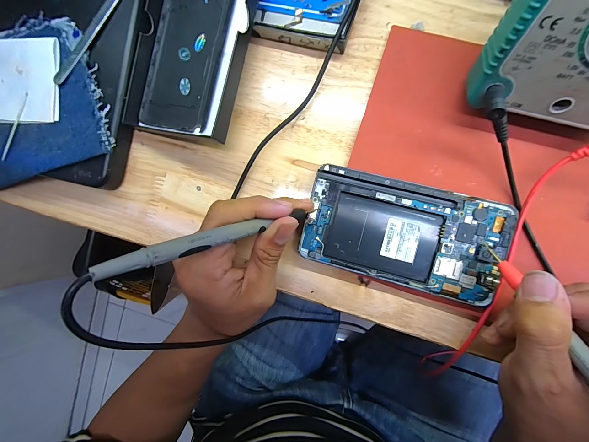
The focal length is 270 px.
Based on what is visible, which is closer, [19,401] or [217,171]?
[217,171]

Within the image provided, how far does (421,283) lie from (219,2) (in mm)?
275

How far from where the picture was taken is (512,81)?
0.162 m

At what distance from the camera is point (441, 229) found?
7.83 inches

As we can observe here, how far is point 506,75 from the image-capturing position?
160 millimetres

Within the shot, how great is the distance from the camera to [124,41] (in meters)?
0.224

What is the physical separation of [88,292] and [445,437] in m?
1.184

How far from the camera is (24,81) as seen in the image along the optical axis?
232mm

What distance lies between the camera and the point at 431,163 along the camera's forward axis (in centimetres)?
20.4

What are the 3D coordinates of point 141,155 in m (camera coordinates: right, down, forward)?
(-0.142, -0.061, 0.248)

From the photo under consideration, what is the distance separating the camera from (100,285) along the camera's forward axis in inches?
31.05

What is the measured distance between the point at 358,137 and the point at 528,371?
18.0 centimetres

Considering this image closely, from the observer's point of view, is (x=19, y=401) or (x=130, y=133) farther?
(x=19, y=401)

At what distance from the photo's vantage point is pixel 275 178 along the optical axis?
0.229 meters

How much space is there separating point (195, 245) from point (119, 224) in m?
0.167

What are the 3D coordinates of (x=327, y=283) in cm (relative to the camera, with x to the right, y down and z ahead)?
(2.8, 5.3, 22.4)

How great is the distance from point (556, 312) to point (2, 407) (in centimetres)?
145.3

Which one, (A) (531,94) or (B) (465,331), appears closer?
(A) (531,94)

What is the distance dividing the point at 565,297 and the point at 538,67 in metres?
0.129

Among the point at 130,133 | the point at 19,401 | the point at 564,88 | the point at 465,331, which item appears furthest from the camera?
the point at 19,401

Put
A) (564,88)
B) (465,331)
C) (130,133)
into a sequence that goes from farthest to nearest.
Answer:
(130,133) > (465,331) > (564,88)

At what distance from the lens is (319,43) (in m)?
0.211

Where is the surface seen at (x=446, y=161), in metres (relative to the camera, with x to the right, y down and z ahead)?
(0.116, -0.046, 0.202)
